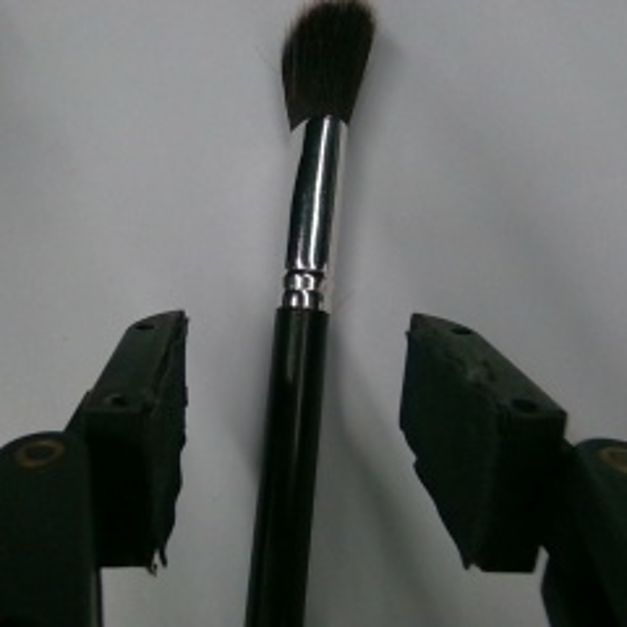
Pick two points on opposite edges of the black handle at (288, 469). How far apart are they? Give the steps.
Real size ≈ 1.0 cm
Edges: (264, 467), (313, 471)
Apparent size = √((313 - 264)² + (471 - 467)²) = 49 px
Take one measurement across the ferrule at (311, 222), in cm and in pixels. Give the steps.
Real size ≈ 4.6 cm
Edges: (304, 306), (321, 119)
Apparent size = √((321 - 304)² + (306 - 119)²) = 188 px
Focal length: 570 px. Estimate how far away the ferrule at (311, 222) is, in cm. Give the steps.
Depth = focal length × real size / apparent size = 570 × 4.6 / 188 = 13.9 cm
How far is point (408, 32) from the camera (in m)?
0.152
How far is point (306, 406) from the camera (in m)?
0.122
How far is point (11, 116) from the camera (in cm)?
16.1
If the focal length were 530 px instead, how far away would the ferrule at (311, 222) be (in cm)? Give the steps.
Depth = focal length × real size / apparent size = 530 × 4.6 / 188 = 13.0 cm
